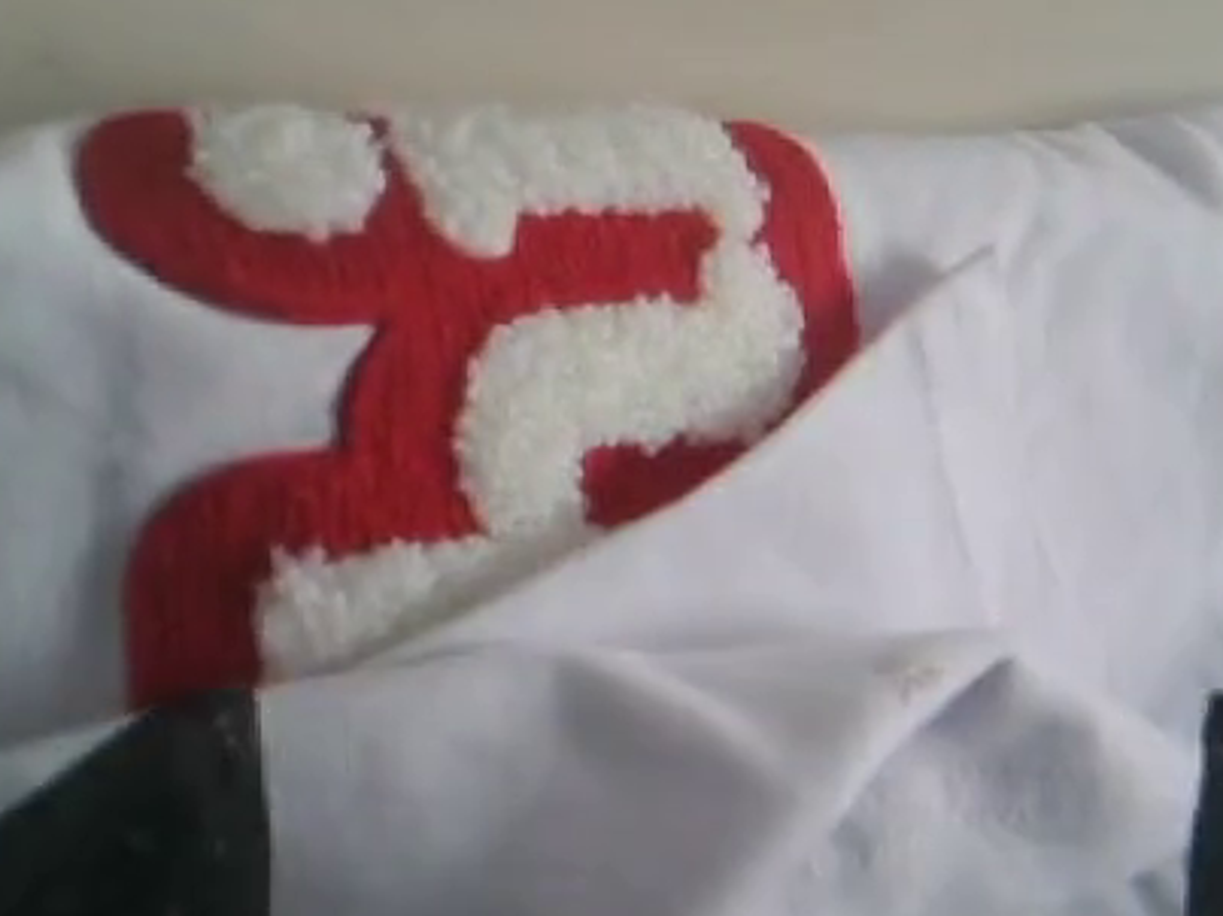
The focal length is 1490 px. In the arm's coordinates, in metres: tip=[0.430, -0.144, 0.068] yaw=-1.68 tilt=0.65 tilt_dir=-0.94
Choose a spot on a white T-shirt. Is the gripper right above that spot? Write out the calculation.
White T-shirt: at (763, 802)
Going straight down, the gripper lands at: (548, 730)
Error right in the picture ≈ 0.023 m
Error up in the picture ≈ -0.010 m
Picture right, in the arm's axes = (cos(yaw), sin(yaw)) = (cos(-1.68), sin(-1.68)) = (-0.109, -0.994)
Picture up, in the arm's axes = (-sin(yaw), cos(yaw)) = (0.994, -0.109)
Move = error right × picture right + error up × picture up = 0.023 × (-0.109, -0.994) + (-0.010) × (0.994, -0.109) = (-0.012, -0.022) m
Target = tip + move = (0.430, -0.144) + (-0.012, -0.022) = (0.418, -0.166) m
Length of the move = √((-0.012)² + (-0.022)²) = 0.025 m
Lined up (within 0.02 m)? 0.025 ≥ 0.02, so no
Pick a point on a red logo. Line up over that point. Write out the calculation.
Red logo: at (474, 362)
Going straight down, the gripper lands at: (548, 730)
Error right in the picture ≈ -0.007 m
Error up in the picture ≈ 0.038 m
Picture right, in the arm's axes = (cos(yaw), sin(yaw)) = (cos(-1.68), sin(-1.68)) = (-0.109, -0.994)
Picture up, in the arm's axes = (-sin(yaw), cos(yaw)) = (0.994, -0.109)
Move = error right × picture right + error up × picture up = -0.007 × (-0.109, -0.994) + 0.038 × (0.994, -0.109) = (0.039, 0.003) m
Target = tip + move = (0.430, -0.144) + (0.039, 0.003) = (0.469, -0.141) m
Length of the move = √(0.039² + 0.003²) = 0.039 m
Already lined up (within 0.02 m)? 0.039 ≥ 0.02, so no
